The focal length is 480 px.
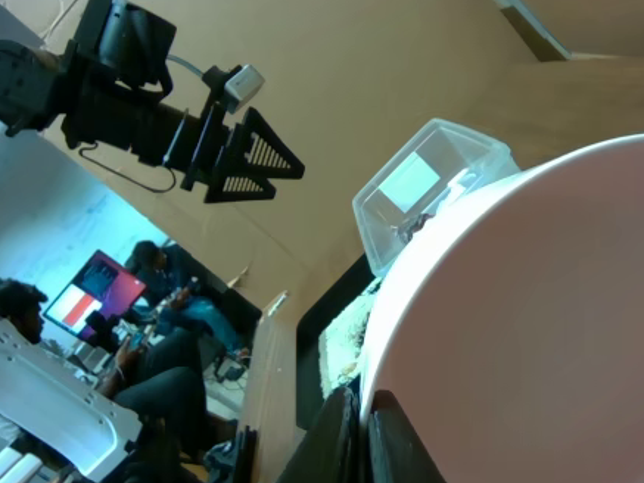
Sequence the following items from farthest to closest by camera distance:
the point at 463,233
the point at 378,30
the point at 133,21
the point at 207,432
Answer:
the point at 207,432
the point at 378,30
the point at 133,21
the point at 463,233

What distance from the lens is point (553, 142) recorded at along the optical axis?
0.608m

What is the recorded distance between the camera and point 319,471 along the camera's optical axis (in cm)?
6.3

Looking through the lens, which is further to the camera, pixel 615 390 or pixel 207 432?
pixel 207 432

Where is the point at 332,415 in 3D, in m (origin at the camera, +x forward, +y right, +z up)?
(0.080, 0.002, -0.029)

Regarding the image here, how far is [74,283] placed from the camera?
3.031 meters

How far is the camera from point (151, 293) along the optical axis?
3624 millimetres

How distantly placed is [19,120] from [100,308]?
2853 mm

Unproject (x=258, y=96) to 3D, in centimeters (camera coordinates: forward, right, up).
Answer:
(97.6, -12.5, 29.3)

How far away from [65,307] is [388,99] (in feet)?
8.784

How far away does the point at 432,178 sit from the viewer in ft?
2.444

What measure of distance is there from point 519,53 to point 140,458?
99.0 centimetres

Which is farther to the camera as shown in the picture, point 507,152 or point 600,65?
point 600,65

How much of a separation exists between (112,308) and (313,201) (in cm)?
242.1

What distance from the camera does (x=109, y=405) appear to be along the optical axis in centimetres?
54.8

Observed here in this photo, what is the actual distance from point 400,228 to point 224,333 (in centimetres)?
310.5

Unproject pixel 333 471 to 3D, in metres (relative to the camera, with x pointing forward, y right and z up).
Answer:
(0.063, 0.002, -0.030)

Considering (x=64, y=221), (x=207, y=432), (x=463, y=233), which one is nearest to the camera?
(x=463, y=233)

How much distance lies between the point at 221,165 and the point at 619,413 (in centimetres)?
36.4

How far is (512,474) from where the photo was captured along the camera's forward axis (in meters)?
0.141

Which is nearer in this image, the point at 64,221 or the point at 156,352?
the point at 156,352

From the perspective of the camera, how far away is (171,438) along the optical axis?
22.99 inches

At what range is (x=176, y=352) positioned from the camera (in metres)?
2.255
